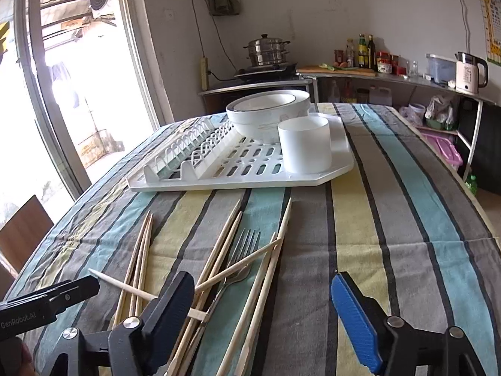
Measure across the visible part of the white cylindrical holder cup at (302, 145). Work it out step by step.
Physical size ≈ 6.5 cm
Endpoints: (281, 149), (331, 141)
Apparent size = √((331 - 281)² + (149 - 141)²) = 51 px
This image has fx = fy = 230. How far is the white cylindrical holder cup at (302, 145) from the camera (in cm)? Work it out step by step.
Distance from the camera = focal length · physical size / apparent size = 230 · 6.5 / 51 = 29.3 cm
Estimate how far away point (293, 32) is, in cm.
125.1
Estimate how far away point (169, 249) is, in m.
0.243
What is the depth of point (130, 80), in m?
1.056
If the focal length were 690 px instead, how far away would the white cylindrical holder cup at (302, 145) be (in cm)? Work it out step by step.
Distance from the camera = focal length · physical size / apparent size = 690 · 6.5 / 51 = 87.9 cm
